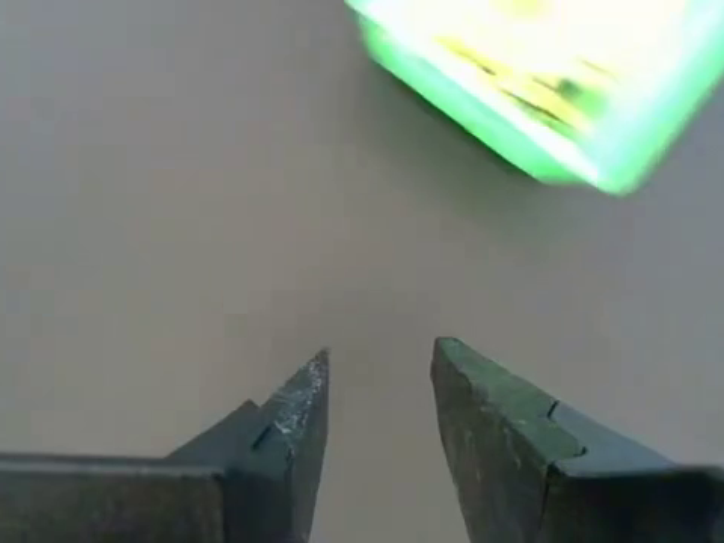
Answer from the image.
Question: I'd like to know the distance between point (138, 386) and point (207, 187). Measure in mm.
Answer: 98

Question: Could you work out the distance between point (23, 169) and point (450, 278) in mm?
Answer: 207

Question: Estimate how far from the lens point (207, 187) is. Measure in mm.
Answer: 224

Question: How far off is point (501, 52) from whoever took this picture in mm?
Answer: 226

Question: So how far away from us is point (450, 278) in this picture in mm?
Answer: 232

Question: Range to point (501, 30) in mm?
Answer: 226

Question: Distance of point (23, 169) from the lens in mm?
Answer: 217

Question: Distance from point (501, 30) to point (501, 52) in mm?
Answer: 10

